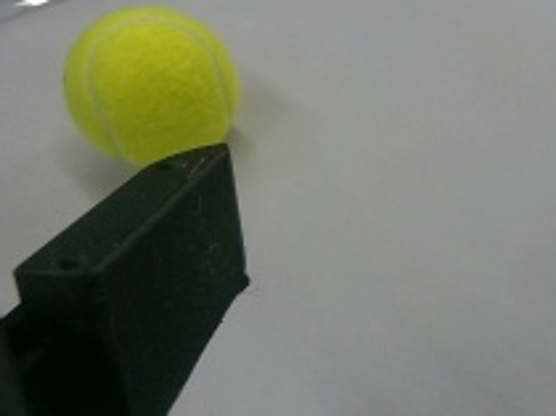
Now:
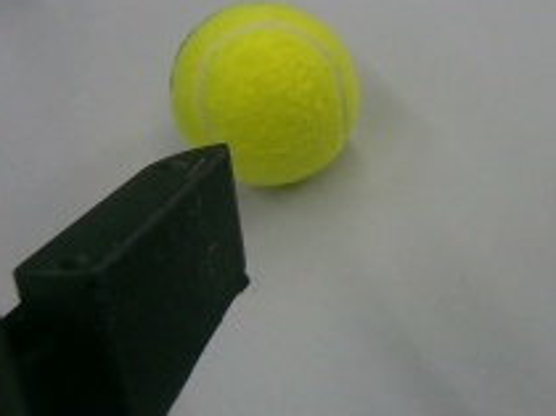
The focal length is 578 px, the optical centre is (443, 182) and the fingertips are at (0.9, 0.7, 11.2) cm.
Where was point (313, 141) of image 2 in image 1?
[198, 114]
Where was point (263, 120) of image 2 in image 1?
[148, 95]
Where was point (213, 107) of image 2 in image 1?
[102, 88]
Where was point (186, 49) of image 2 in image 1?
[75, 47]
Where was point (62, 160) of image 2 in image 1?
out of view
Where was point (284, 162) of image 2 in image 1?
[174, 135]
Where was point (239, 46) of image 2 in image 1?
[121, 35]
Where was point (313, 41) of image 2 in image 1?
[188, 31]
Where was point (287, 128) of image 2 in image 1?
[171, 102]
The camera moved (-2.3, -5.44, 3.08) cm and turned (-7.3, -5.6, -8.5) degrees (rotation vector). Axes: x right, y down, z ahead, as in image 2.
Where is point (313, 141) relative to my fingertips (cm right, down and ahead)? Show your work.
Same point in image 1: (198, 114)
Lens distortion: small
With the camera's turn undone = (198, 114) rotated by (7.3, 5.6, 8.5) degrees = (274, 10)
Disparity in y = 10 − 141 = -131 px
Pixels from centre = 10 − 182 = -172 px
Depth = (focal length × move down − pixels from centre × move ahead) / disparity = (578 × (-5.44) − (-172) × 3.08) / (-131) = (-3144.32 − (-529.76)) / (-131) = -2614.56 / (-131) = 20.0 cm
Right of the camera = (x − centre x) × depth / focal length = (313 − 443) × 20.0 / 578 = -4.5 cm
Down from the camera = (y − centre y) × depth / focal length = (141 − 182) × 20.0 / 578 = -1.4 cm
From the fingertips = (right, down, depth) − fingertips = (-4.5, -1.4, 20.0) − (0.9, 0.7, 11.2) = (-5.4, -2.1, 8.8) cm
Between the fingers? no
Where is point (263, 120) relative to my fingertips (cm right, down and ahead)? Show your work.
Same point in image 1: (148, 95)
Lens distortion: small
With the camera's turn undone = (148, 95) rotated by (7.3, 5.6, 8.5) degrees = (229, -15)
Disparity in y = -15 − 120 = -135 px
Pixels from centre = -15 − 182 = -197 px
Depth = (focal length × move down − pixels from centre × move ahead) / disparity = (578 × (-5.44) − (-197) × 3.08) / (-135) = (-3144.32 − (-606.76)) / (-135) = -2537.56 / (-135) = 18.8 cm
Right of the camera = (x − centre x) × depth / focal length = (263 − 443) × 18.8 / 578 = -5.9 cm
Down from the camera = (y − centre y) × depth / focal length = (120 − 182) × 18.8 / 578 = -2.0 cm
From the fingertips = (right, down, depth) − fingertips = (-5.9, -2.0, 18.8) − (0.9, 0.7, 11.2) = (-6.8, -2.7, 7.6) cm
Between the fingers? no
